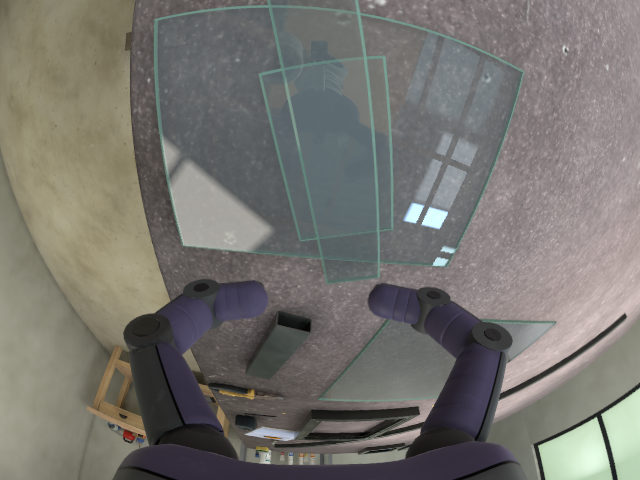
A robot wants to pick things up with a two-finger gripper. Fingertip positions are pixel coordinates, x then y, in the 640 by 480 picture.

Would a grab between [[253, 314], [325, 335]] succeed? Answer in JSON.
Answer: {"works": false, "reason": "off_balance"}

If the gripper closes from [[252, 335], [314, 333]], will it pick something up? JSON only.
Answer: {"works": true}

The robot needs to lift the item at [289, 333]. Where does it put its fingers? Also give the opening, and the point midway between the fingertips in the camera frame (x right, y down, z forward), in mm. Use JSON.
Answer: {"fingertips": [[240, 346], [303, 351]], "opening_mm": 83, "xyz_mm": [-62, 141, 313]}

